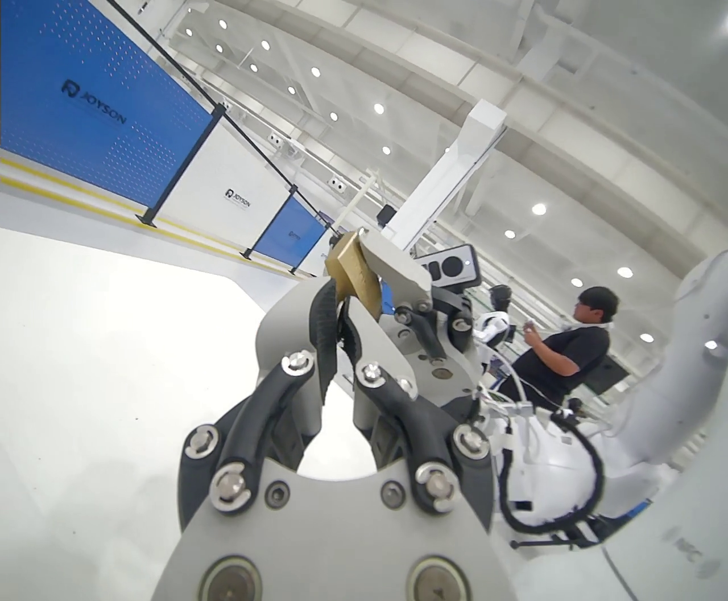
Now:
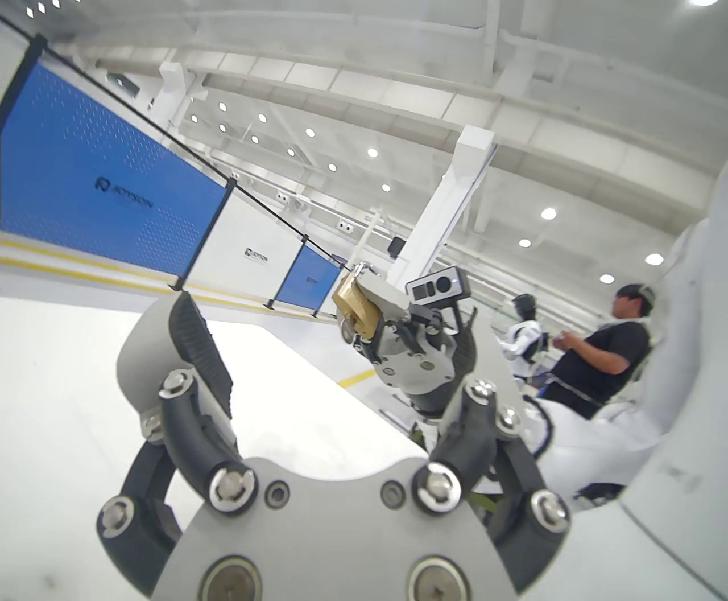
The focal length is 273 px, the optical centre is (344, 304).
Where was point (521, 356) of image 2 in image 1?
[486, 344]
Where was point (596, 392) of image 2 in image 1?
[550, 391]
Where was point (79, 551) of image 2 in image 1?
out of view
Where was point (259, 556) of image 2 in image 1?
on the gripper
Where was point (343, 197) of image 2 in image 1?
[339, 151]
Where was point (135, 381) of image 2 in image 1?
moved
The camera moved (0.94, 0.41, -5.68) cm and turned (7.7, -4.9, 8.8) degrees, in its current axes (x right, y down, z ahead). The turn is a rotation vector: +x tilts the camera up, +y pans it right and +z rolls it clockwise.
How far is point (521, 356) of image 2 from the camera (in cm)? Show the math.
In image 1: (486, 344)
Lens distortion: small
Corrected for the turn = (486, 344) rotated by (-7.7, 4.9, -8.8) degrees = (529, 359)
Disparity in x = 529 - 521 = 8 px, too small to triangulate
Estimated depth: about 217.8 cm
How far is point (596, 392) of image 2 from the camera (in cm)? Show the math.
In image 1: (550, 391)
Lens distortion: too large to triangulate
Estimated depth: about 141.2 cm
